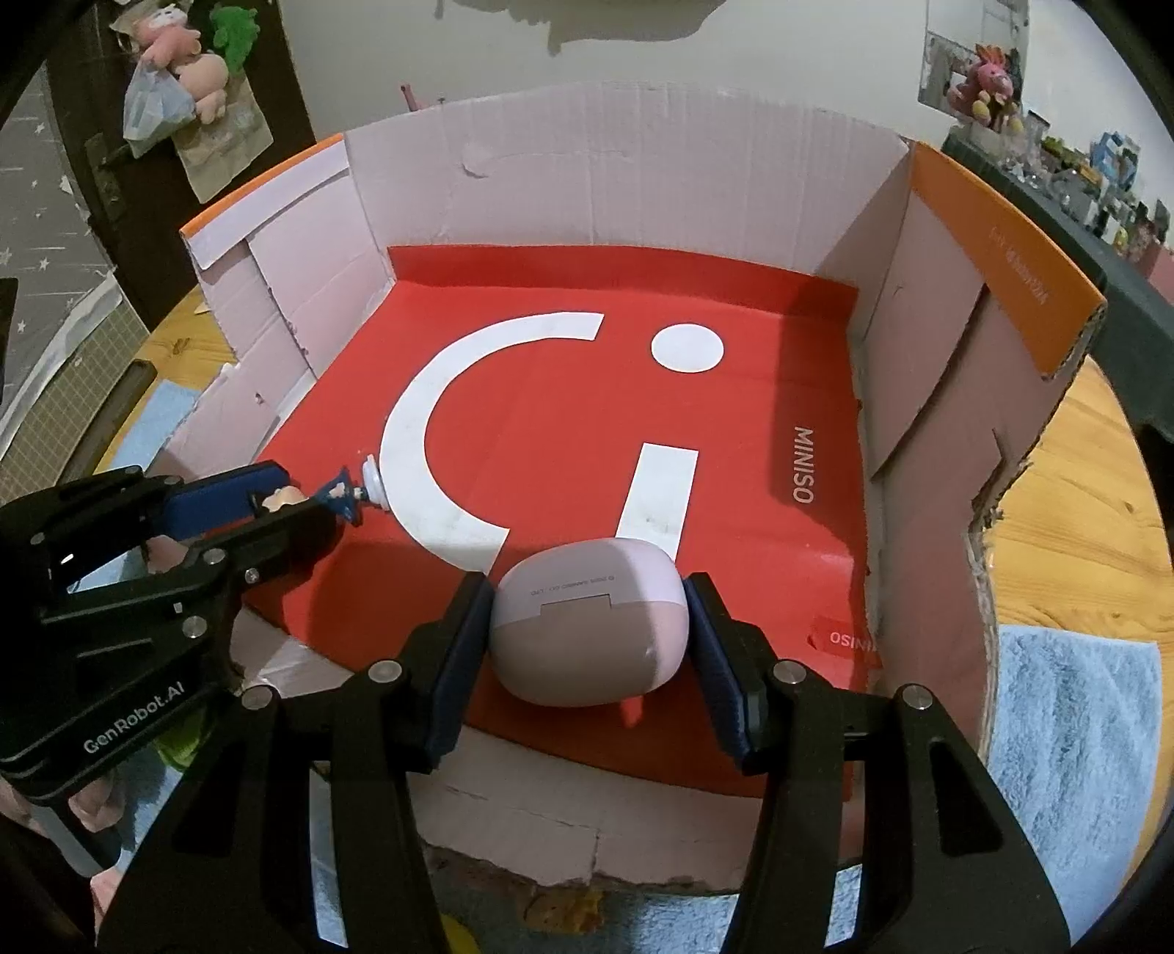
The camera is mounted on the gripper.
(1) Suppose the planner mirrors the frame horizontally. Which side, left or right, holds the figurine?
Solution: Right.
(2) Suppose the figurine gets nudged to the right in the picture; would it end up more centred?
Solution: Yes.
